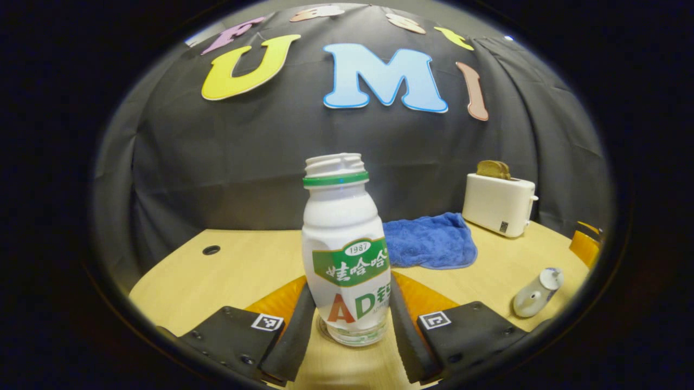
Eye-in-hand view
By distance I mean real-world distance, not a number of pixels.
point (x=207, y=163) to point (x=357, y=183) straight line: 54 cm.
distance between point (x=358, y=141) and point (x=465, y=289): 44 cm.
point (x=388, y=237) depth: 38 cm.
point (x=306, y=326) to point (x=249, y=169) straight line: 46 cm.
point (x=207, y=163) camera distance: 39 cm.
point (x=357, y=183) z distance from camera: 10 cm.
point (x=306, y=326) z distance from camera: 8 cm.
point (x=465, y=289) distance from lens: 20 cm.
